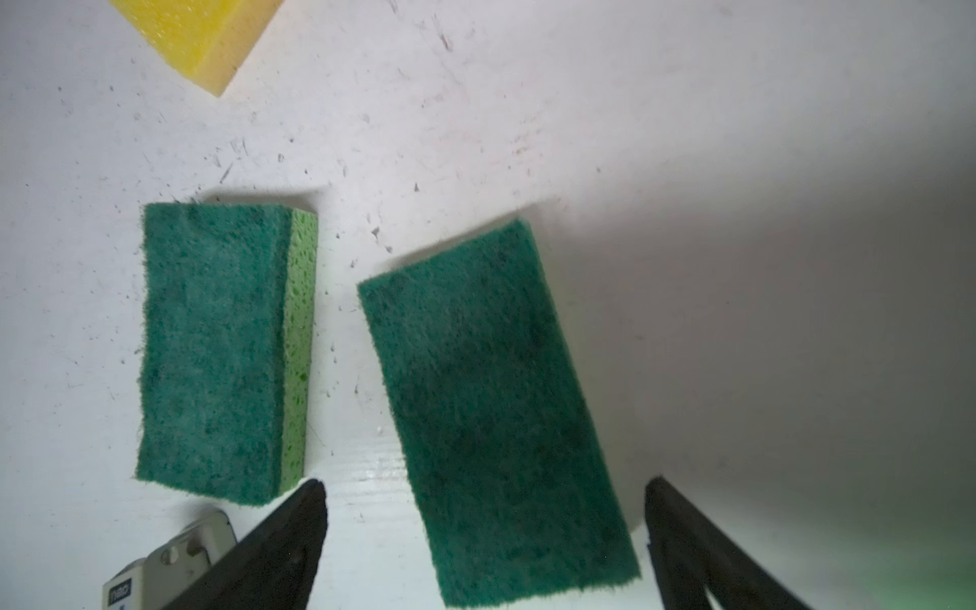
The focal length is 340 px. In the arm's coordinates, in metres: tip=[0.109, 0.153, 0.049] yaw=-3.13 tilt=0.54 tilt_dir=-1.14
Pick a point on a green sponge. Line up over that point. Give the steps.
Green sponge: at (496, 417)
Spot straight below the gripper: (498, 461)
Offset right in the picture ≈ -0.001 m
Offset up in the picture ≈ 0.014 m
Picture right, in the arm's axes = (cos(yaw), sin(yaw)) = (cos(-3.13), sin(-3.13)) = (-1.000, -0.012)
Picture up, in the arm's axes = (-sin(yaw), cos(yaw)) = (0.012, -1.000)
Move = offset right × picture right + offset up × picture up = -0.001 × (-1.000, -0.012) + 0.014 × (0.012, -1.000) = (0.001, -0.014) m
New position = tip + move = (0.109, 0.153) + (0.001, -0.014) = (0.110, 0.139) m
Length of the move = √(0.001² + (-0.014)²) = 0.014 m
Lined up before the move (within 0.02 m)? 0.014 < 0.02, so yes
